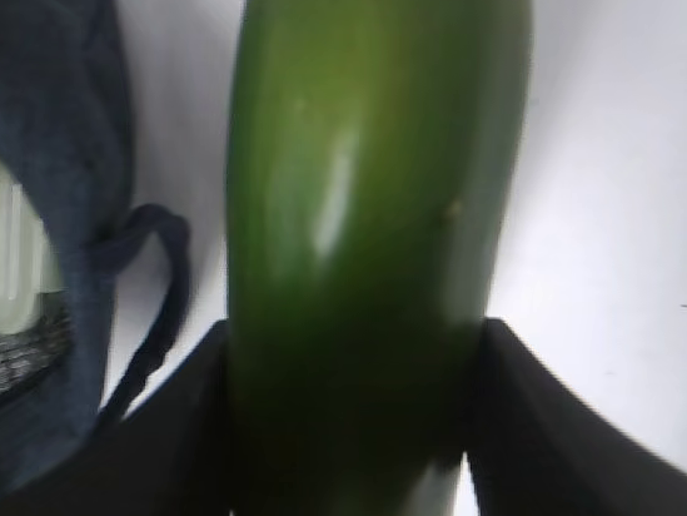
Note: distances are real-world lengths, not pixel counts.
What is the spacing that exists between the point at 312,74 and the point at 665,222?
0.836ft

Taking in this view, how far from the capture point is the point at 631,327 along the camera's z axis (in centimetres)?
29.2

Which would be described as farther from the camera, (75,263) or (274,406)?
(75,263)

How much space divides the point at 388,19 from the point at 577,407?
57 mm

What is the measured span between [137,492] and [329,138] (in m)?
0.046

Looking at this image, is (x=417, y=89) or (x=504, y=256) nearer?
(x=417, y=89)

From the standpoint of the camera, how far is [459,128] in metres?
0.079

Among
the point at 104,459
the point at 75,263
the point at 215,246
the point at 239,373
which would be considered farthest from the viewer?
the point at 215,246

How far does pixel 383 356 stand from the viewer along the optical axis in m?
0.090

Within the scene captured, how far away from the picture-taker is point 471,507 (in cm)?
32.5

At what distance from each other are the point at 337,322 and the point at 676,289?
0.825 feet

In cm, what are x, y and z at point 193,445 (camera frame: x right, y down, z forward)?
(-1.9, 2.4, 8.0)

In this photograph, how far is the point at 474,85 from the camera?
78 millimetres

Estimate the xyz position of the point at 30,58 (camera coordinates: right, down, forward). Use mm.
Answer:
(-134, -86, 266)

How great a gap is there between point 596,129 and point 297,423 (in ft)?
0.783

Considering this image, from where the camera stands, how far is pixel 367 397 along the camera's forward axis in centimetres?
9.2

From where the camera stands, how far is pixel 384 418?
0.094 metres

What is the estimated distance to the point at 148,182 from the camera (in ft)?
1.084

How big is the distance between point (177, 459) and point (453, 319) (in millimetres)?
43

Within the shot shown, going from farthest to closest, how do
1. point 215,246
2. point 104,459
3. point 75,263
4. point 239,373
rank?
point 215,246
point 75,263
point 239,373
point 104,459

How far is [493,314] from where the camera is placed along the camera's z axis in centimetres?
30.7

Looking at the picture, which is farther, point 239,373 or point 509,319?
point 509,319

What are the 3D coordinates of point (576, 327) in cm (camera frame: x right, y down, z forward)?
(11.3, 3.4, 29.8)
